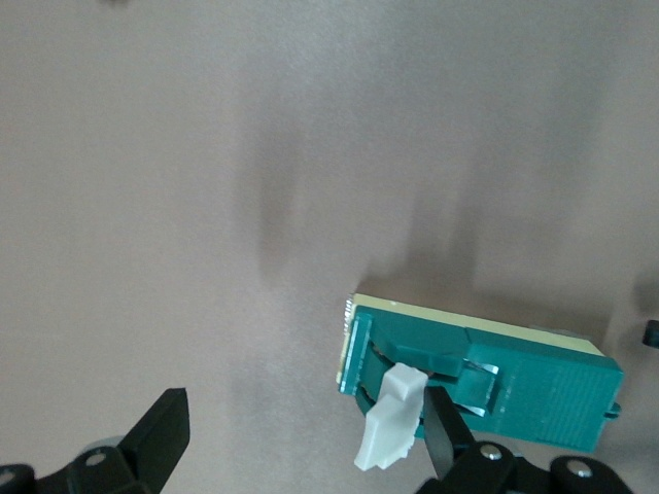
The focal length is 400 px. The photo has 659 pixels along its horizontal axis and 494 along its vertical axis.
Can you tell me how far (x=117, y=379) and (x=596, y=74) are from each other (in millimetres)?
289

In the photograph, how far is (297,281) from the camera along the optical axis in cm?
20.5

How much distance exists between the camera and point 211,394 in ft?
0.740

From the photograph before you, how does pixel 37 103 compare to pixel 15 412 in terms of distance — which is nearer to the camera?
pixel 37 103

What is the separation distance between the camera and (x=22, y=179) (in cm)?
20.9

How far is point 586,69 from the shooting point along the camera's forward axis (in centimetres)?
16.9

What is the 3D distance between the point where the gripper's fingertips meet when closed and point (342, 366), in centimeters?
3.5

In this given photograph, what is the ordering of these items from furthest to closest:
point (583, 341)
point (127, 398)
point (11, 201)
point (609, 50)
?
point (127, 398), point (11, 201), point (583, 341), point (609, 50)

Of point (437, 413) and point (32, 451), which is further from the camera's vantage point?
point (32, 451)

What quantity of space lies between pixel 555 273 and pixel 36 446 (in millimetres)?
320

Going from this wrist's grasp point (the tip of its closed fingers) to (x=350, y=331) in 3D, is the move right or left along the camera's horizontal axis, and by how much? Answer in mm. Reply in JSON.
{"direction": "right", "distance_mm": 19}

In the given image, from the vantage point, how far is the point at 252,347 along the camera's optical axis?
0.216 m

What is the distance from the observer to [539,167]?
0.591 feet

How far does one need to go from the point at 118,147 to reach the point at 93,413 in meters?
0.160

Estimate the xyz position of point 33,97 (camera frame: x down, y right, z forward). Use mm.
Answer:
(-76, -150, 198)

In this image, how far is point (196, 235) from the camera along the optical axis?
0.205 meters

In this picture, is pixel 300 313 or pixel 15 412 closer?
pixel 300 313

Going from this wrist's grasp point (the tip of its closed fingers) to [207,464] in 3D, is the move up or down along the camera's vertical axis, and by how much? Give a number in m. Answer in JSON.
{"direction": "down", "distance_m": 0.070}

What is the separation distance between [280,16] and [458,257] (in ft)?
0.453

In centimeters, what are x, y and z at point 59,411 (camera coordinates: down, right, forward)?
(9.9, -16.6, 24.1)

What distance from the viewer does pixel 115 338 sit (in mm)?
224

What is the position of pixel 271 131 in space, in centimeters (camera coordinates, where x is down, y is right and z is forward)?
(-5.6, -2.9, 18.9)

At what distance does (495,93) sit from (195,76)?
0.453ft

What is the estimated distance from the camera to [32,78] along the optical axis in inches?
7.70

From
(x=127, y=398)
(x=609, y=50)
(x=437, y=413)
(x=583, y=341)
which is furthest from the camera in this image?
(x=127, y=398)

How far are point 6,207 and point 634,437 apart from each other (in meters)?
0.354

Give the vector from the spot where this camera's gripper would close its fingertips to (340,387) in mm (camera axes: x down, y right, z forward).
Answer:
(6, 15, 25)
